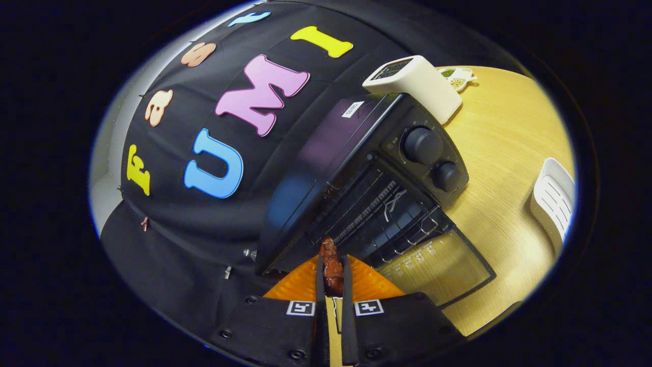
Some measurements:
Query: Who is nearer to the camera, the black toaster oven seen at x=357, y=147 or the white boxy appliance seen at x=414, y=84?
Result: Should be the black toaster oven.
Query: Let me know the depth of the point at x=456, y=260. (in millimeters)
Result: The depth is 160 millimeters.
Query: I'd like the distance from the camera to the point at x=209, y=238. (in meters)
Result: The point at x=209, y=238 sits about 0.758 meters away.
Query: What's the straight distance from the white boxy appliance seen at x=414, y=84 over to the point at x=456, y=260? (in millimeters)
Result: Estimated: 332 millimeters.
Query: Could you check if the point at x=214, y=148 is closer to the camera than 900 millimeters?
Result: Yes
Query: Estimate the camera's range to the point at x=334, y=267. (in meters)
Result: About 0.109 meters.
